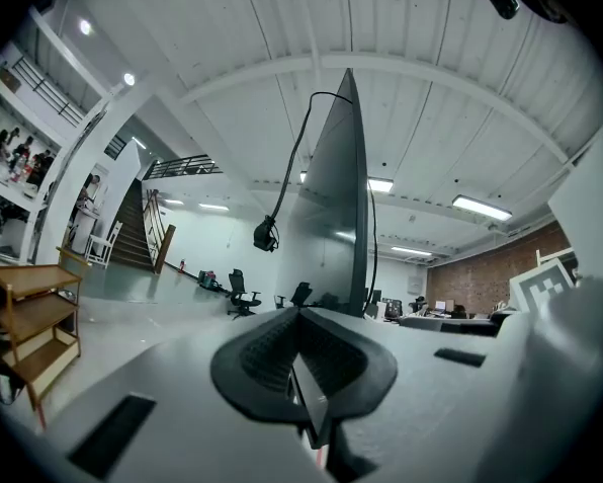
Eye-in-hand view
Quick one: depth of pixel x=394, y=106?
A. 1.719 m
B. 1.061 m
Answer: B
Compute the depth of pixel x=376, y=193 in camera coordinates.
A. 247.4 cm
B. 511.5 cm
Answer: A
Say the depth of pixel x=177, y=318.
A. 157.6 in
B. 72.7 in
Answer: B
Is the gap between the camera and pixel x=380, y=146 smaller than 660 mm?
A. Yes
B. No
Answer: B
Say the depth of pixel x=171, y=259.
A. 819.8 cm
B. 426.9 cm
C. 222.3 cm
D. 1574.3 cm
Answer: B
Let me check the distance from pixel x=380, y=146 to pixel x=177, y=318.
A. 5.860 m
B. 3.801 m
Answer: B
